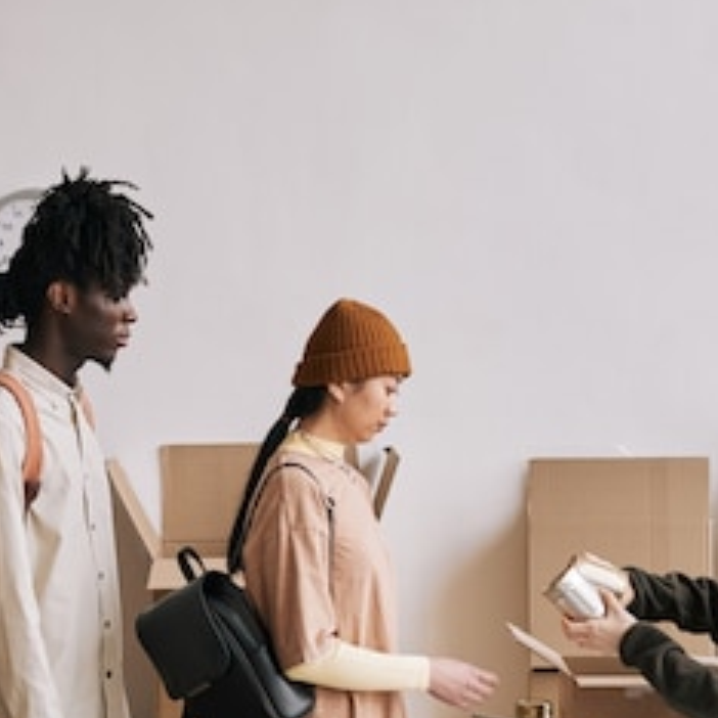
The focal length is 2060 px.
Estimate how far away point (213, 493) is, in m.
4.832
